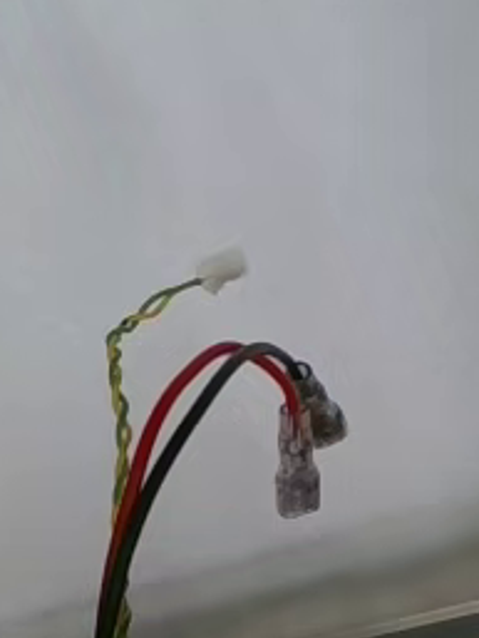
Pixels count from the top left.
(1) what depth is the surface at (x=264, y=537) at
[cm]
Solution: 25.6 centimetres.
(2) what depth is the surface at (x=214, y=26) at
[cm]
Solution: 23.5 centimetres.
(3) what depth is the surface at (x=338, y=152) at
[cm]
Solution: 24.1 centimetres.
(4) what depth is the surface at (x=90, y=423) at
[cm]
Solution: 25.1 centimetres.
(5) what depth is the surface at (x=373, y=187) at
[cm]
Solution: 24.2 centimetres.
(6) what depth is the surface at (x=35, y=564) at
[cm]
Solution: 25.6 centimetres.
